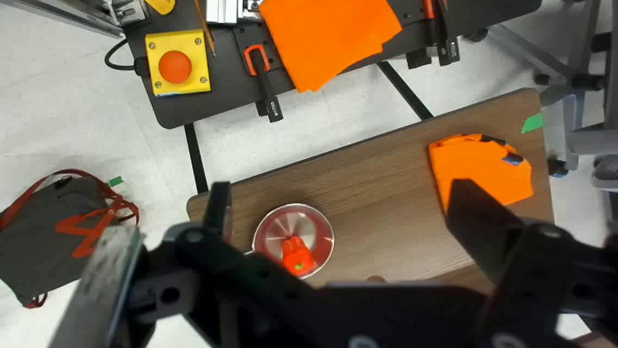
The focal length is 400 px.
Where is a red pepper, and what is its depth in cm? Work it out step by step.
Pixel: (297, 256)
Endpoints: (284, 240), (308, 274)
Apparent size = √((308 - 284)² + (274 - 240)²) = 42 px
Physical size ≈ 7.2 cm
Distance from the camera = focal length · physical size / apparent size = 400 · 7.2 / 42 = 68.6 cm
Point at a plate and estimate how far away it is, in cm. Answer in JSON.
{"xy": [270, 230], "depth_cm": 68.7}
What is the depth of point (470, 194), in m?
0.145
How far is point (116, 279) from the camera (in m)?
0.095
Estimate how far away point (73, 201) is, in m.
1.191
